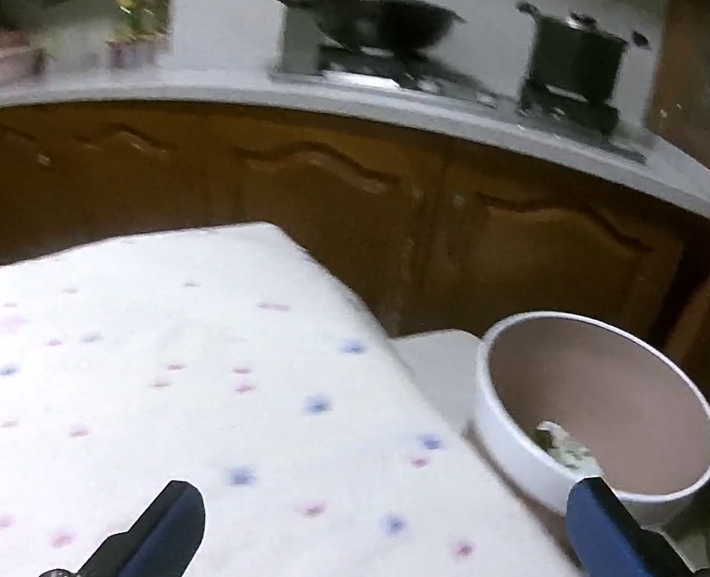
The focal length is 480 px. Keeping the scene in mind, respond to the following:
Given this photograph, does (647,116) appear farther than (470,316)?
Yes

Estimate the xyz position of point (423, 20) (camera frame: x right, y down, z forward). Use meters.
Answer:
(0.132, -0.561, 0.875)

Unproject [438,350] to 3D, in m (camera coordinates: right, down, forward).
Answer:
(0.127, 0.093, 0.716)

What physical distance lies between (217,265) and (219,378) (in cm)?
14.7

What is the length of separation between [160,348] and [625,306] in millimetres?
776

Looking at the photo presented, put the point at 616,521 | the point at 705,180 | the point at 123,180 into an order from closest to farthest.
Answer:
1. the point at 616,521
2. the point at 705,180
3. the point at 123,180

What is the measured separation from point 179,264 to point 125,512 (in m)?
0.26

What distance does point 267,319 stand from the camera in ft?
1.20

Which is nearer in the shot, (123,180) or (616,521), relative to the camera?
(616,521)

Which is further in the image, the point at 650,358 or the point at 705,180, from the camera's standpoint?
the point at 705,180

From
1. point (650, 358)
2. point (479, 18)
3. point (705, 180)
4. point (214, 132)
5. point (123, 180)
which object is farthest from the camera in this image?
point (479, 18)

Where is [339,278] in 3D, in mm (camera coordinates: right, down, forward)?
(-30, -20, 916)

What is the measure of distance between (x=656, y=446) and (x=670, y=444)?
20 millimetres

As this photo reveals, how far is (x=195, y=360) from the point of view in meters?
0.32

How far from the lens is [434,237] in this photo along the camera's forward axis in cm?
83.0

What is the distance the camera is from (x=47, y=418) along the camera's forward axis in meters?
0.26

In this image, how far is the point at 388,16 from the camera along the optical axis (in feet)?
2.84

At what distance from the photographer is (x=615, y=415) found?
1.280 ft

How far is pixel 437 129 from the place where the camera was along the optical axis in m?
0.72

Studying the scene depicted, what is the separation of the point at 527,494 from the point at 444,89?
2.582 ft

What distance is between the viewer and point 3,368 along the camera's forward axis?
28.6cm

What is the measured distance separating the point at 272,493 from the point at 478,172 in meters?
0.65

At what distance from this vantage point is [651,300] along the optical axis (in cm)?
75.0
